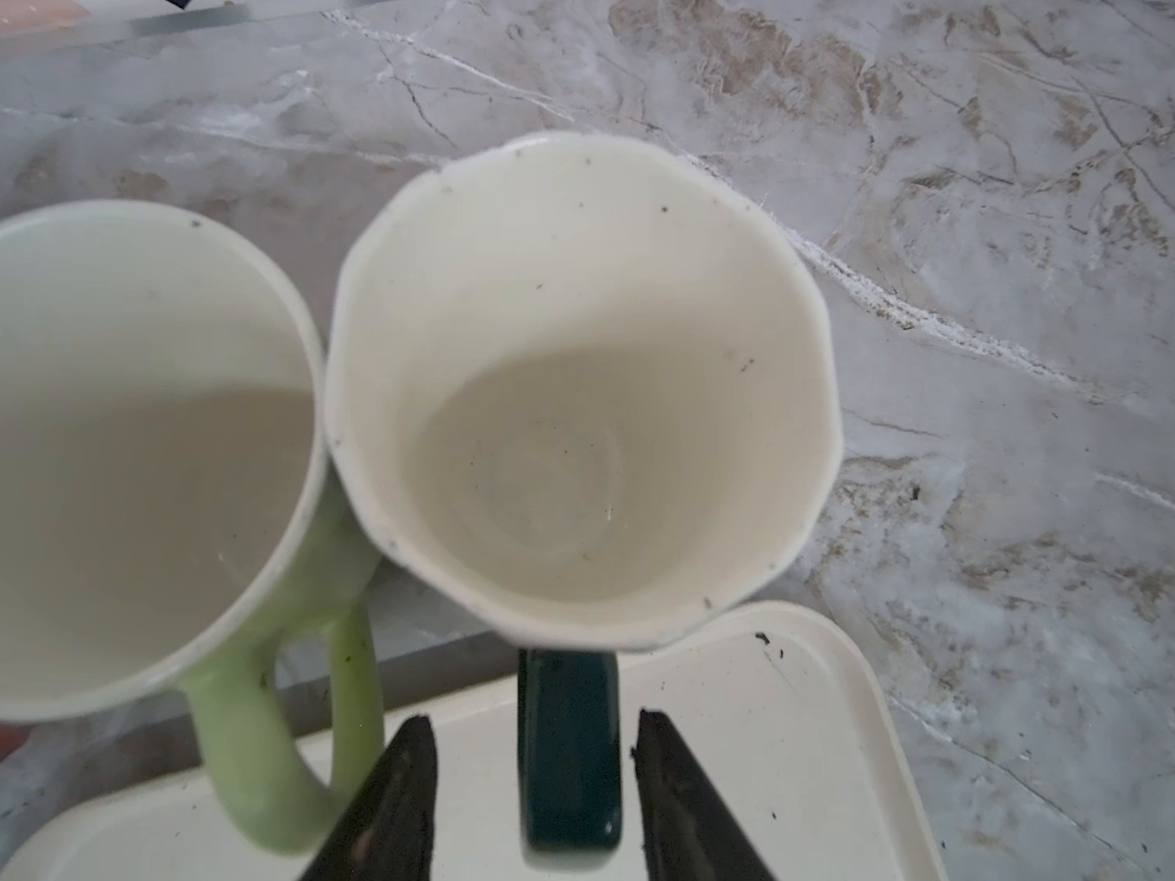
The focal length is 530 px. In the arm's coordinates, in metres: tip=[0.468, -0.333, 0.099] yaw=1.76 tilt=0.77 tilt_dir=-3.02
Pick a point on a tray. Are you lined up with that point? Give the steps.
Tray: pixel (768, 692)
Where the gripper would land if lowered vertically: (537, 753)
Error right in the image: about 0.084 m
Error up in the image: about -0.002 m
Image right, in the arm's axes = (cos(yaw), sin(yaw)) = (cos(1.76), sin(1.76)) = (-0.188, 0.982)
Image up, in the arm's axes = (-sin(yaw), cos(yaw)) = (-0.982, -0.188)
Move = error right * image right + error up * image up = 0.084 * (-0.188, 0.982) + (-0.002) * (-0.982, -0.188) = (-0.014, 0.083) m
Target = tip + move = (0.468, -0.333) + (-0.014, 0.083) = (0.454, -0.250) m
Distance to move = sqrt((-0.014)^2 + 0.083^2) = 0.084 m
Lined up (within 0.02 m)? 0.084 >= 0.02, so no
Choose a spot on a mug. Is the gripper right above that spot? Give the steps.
Mug: pixel (51, 359)
Where the gripper would land if lowered vertically: (537, 753)
Error right in the image: about -0.098 m
Error up in the image: about 0.070 m
Image right, in the arm's axes = (cos(yaw), sin(yaw)) = (cos(1.76), sin(1.76)) = (-0.188, 0.982)
Image up, in the arm's axes = (-sin(yaw), cos(yaw)) = (-0.982, -0.188)
Move = error right * image right + error up * image up = -0.098 * (-0.188, 0.982) + 0.070 * (-0.982, -0.188) = (-0.050, -0.109) m
Target = tip + move = (0.468, -0.333) + (-0.050, -0.109) = (0.418, -0.442) m
Distance to move = sqrt((-0.050)^2 + (-0.109)^2) = 0.120 m
Lined up (within 0.02 m)? 0.120 >= 0.02, so no
